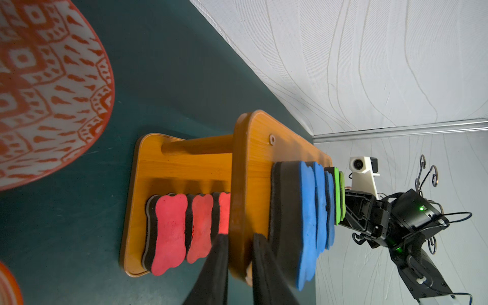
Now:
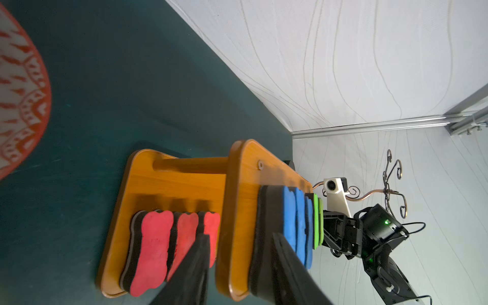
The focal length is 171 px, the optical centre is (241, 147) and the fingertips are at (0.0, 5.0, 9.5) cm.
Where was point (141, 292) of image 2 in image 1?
[162, 271]
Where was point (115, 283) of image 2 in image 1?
[138, 263]
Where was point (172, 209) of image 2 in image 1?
[186, 192]
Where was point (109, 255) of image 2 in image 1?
[128, 239]
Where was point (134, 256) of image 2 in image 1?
[152, 238]
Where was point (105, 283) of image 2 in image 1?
[128, 264]
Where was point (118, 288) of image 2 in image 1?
[141, 268]
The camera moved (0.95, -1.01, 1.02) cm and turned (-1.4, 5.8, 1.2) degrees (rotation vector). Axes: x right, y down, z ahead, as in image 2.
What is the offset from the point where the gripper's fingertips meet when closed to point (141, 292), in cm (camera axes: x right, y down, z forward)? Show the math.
Match in image 1: (162, 271)
Lens distortion: small
With the camera's turn undone = (162, 271) rotated by (1.4, -5.8, -1.2) degrees = (144, 273)
Parallax in y = 273 - 292 = -19 px
Pixels from centre = 273 - 147 = 126 px
Depth = (focal length × move down - pixels from centre × move ahead) / parallax = (171 × (-1.01) - 126 × 1.02) / (-19) = (-172.71 - 128.52) / (-19) = -301.23 / (-19) = 15.9 cm
Right of the camera ≈ -9.3 cm
Down from the camera ≈ 12.6 cm
Offset = (right, down, depth) - fingertips = (-9.3, 12.6, 15.9) - (0.0, 5.0, 9.5) = (-9.3, 7.6, 6.4) cm
Would closing now pinch that exact spot? no
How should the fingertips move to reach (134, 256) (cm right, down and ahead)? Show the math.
Match in image 1: (152, 238)
Lens distortion: small
With the camera's turn undone = (152, 238) rotated by (1.4, -5.8, -1.2) degrees = (132, 240)
Parallax in y = 240 - 256 = -16 px
Pixels from centre = 240 - 147 = 93 px
Depth = (focal length × move down - pixels from centre × move ahead) / parallax = (171 × (-1.01) - 93 × 1.02) / (-16) = (-172.71 - 94.86) / (-16) = -267.57 / (-16) = 16.7 cm
Right of the camera ≈ -10.4 cm
Down from the camera ≈ 9.9 cm
Offset = (right, down, depth) - fingertips = (-10.4, 9.9, 16.7) - (0.0, 5.0, 9.5) = (-10.4, 4.9, 7.2) cm
Would closing now pinch that exact spot? no
